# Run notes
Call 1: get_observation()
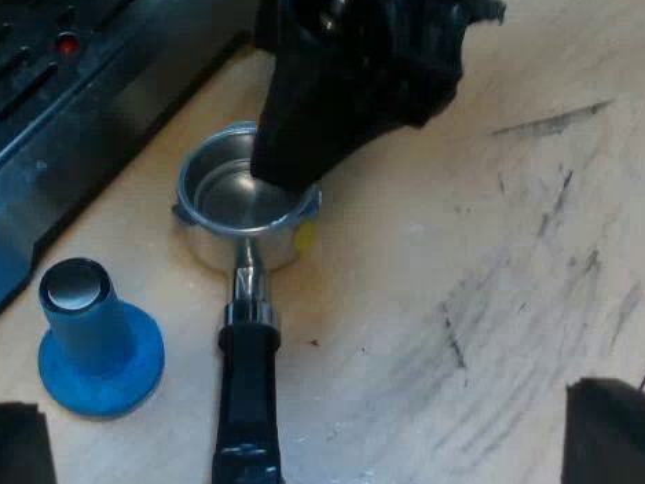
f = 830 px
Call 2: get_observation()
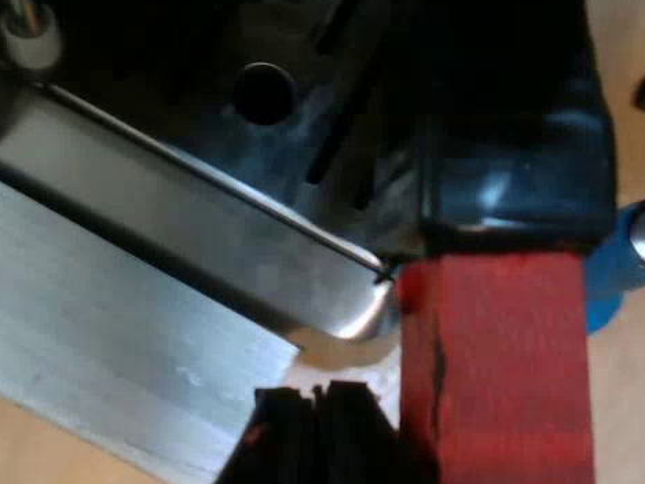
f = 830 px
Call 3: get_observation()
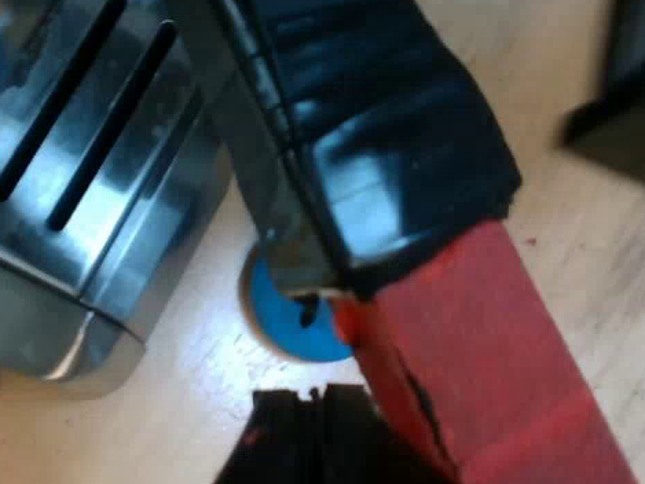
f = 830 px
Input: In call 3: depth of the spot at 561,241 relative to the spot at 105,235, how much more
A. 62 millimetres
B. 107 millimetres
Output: B
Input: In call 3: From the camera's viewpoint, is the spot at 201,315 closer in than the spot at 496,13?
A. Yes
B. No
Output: A
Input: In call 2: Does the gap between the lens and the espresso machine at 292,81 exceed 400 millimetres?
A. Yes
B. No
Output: B
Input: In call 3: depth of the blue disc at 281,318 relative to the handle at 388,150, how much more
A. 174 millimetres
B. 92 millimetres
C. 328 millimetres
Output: A
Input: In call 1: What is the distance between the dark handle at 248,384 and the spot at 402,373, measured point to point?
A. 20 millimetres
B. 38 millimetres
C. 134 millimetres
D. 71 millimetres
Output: D
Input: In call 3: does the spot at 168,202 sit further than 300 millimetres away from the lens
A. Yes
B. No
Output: B
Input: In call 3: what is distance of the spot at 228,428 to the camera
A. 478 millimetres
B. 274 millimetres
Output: B
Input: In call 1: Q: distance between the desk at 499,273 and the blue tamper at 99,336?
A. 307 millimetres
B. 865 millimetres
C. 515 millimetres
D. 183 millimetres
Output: D
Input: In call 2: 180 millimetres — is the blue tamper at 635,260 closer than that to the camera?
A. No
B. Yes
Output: A
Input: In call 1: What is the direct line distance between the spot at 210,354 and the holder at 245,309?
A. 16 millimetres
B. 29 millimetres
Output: B
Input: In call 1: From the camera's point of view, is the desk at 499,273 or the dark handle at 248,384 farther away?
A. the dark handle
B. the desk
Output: B
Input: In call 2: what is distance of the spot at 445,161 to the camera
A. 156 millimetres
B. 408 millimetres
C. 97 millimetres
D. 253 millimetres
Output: C
